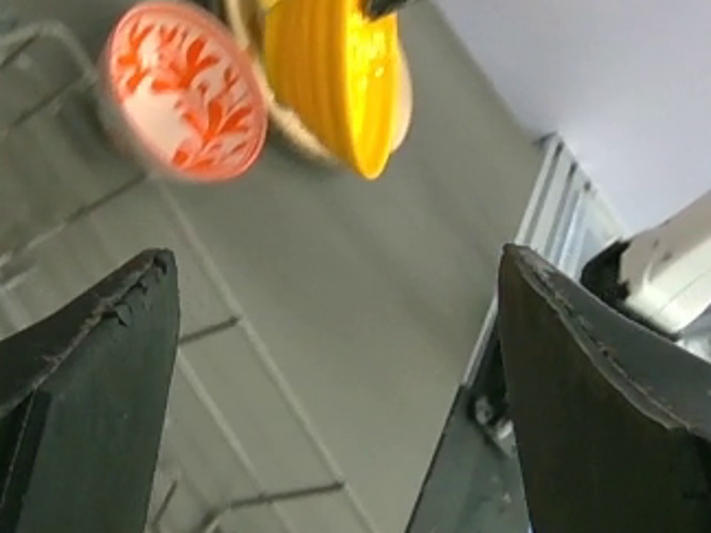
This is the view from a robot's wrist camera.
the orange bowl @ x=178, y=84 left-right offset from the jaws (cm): left 10.1
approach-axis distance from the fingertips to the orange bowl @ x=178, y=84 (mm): 309
